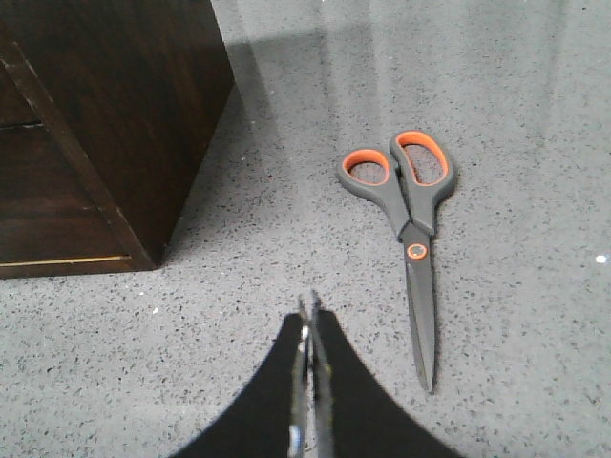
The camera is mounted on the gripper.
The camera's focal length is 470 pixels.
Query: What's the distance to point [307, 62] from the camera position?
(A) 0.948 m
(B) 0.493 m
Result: B
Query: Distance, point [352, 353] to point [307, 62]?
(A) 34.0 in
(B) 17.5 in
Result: B
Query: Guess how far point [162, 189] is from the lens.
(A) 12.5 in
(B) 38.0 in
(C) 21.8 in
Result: A
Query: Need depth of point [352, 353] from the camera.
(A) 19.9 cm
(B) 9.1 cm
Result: B
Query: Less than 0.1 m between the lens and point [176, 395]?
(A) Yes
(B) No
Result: B
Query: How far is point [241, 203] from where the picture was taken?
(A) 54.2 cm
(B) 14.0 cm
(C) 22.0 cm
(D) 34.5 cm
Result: D
